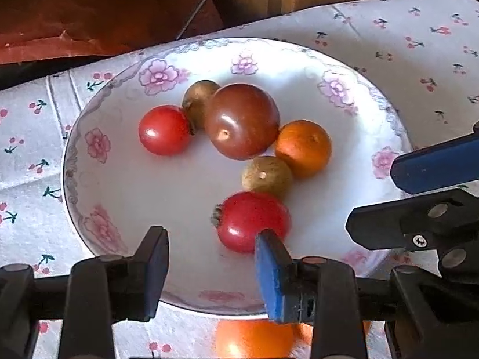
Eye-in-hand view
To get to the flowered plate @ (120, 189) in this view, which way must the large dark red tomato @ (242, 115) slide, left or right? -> left
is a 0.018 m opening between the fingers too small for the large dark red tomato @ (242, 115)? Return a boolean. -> true
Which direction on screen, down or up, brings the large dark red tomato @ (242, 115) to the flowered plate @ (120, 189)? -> down
